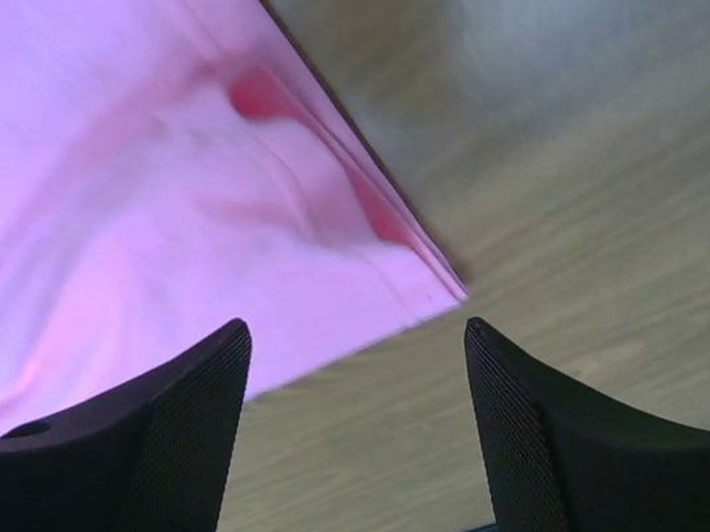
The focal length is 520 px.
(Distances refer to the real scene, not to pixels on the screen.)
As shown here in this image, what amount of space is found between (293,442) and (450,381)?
0.095 m

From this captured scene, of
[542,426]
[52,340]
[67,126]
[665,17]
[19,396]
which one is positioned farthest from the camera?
[19,396]

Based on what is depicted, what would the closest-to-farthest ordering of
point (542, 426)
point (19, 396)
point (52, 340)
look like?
point (542, 426) < point (52, 340) < point (19, 396)

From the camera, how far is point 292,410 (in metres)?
0.262

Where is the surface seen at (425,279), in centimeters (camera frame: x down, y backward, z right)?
(0.5, -20.1, 2.7)

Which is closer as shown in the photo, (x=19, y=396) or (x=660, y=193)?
(x=660, y=193)

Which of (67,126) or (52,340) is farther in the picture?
(52,340)

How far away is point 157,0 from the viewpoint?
0.141 meters

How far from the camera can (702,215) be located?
18.0cm

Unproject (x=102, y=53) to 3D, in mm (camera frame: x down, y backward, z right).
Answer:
(-61, -151, -72)

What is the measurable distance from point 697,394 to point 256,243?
224 mm

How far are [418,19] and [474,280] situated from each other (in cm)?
10.0

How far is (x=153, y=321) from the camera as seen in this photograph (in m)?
0.222

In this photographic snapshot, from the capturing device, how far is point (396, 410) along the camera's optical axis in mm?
260

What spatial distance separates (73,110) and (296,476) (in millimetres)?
228

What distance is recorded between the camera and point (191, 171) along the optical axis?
0.573 ft

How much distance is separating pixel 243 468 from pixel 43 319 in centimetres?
13.9

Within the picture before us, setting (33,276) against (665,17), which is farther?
(33,276)

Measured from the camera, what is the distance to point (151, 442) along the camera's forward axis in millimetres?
87

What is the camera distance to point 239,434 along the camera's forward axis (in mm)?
277

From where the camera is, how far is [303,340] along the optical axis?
22.6cm

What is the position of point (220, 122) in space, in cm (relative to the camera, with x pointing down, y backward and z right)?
(-4.5, -16.3, -4.2)

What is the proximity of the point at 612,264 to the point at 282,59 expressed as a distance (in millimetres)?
142
